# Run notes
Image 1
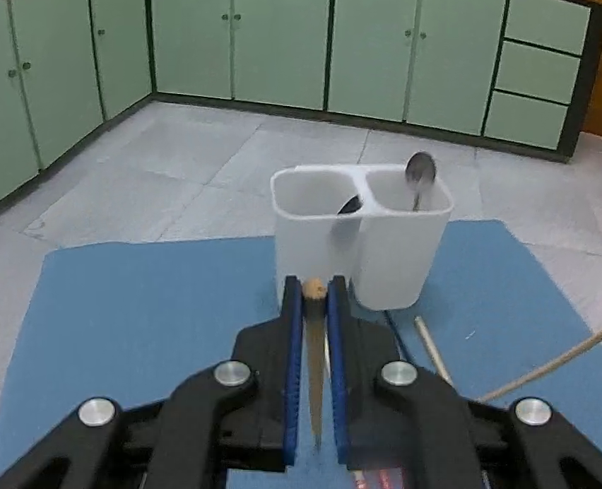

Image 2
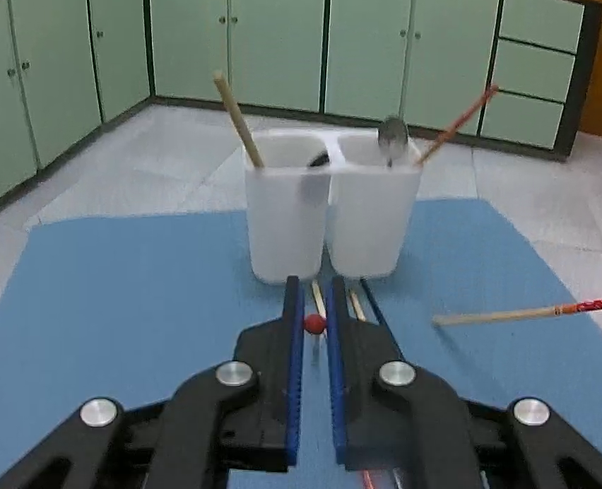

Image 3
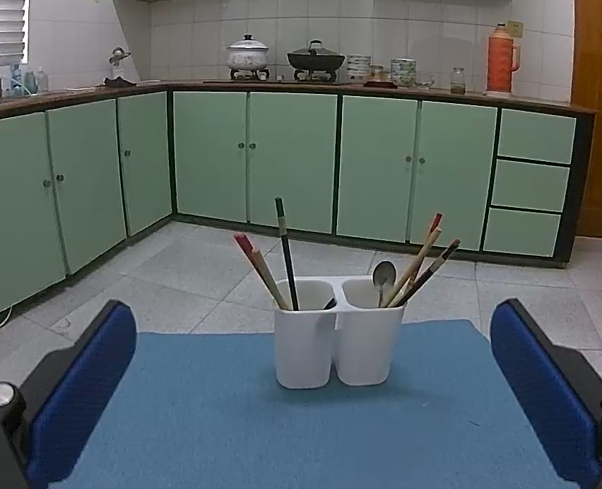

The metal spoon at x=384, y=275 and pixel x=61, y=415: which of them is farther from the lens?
The metal spoon at x=384, y=275.
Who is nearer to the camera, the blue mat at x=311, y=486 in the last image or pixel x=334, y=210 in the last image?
The blue mat at x=311, y=486 in the last image.
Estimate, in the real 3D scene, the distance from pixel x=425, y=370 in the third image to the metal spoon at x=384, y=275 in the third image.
Approximately 15.1 cm.
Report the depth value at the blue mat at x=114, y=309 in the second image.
Approximately 37.0 cm.
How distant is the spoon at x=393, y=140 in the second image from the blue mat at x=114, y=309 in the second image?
Approximately 30.0 cm.
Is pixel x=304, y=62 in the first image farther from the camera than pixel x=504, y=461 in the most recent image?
Yes.
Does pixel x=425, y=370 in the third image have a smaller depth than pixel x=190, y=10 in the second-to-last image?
Yes.
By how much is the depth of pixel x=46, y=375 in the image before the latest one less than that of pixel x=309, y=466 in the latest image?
10.7 cm.
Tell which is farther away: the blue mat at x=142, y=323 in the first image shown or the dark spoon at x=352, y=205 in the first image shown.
The blue mat.
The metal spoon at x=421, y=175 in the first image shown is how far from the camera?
Approximately 37.9 cm.
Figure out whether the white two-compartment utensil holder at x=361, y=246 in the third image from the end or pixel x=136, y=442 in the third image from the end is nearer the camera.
Pixel x=136, y=442 in the third image from the end.
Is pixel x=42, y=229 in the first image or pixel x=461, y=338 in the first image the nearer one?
Pixel x=461, y=338 in the first image.
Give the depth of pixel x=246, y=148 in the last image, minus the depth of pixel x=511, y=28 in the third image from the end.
69.7 cm.
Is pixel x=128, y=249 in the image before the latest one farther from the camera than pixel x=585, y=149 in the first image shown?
No.
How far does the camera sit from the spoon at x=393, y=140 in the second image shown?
Approximately 38.2 cm.
